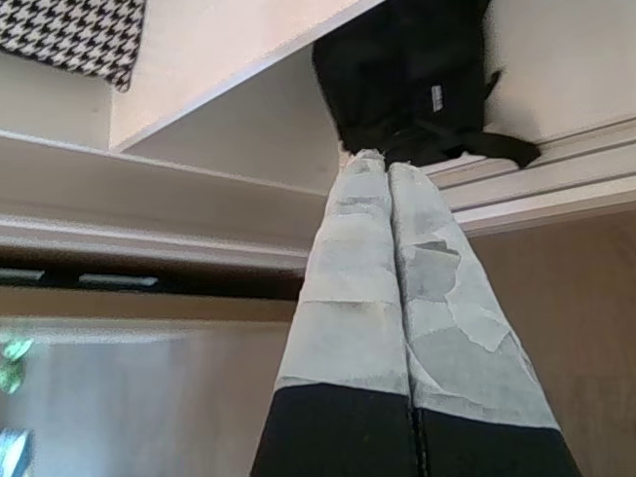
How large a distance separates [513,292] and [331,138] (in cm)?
47.0

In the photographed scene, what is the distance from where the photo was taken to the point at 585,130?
860 mm

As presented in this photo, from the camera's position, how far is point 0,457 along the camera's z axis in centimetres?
299.6

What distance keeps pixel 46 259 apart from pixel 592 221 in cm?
86.4

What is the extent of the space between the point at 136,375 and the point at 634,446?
5.009 ft

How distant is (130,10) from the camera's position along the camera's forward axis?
2.837 feet

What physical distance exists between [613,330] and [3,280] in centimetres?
91.6

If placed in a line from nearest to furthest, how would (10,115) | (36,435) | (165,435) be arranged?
(10,115) → (165,435) → (36,435)

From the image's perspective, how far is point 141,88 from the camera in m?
0.862

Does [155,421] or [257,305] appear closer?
[257,305]

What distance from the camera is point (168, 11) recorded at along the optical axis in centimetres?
81.9

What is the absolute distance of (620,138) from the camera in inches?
32.38

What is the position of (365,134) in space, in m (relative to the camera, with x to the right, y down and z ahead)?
(0.082, -0.177, 1.058)

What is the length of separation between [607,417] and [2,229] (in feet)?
2.917

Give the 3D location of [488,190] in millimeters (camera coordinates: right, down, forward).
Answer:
(267, -76, 973)

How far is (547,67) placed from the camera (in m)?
0.910

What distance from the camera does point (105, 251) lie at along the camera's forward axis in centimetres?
102.5

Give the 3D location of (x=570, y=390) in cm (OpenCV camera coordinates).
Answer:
(37.1, 22.3, 91.7)

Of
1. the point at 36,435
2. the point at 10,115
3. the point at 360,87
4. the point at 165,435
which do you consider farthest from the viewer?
the point at 36,435

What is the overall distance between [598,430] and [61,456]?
82.76 inches

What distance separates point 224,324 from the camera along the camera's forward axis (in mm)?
1189

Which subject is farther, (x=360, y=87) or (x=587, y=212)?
(x=360, y=87)
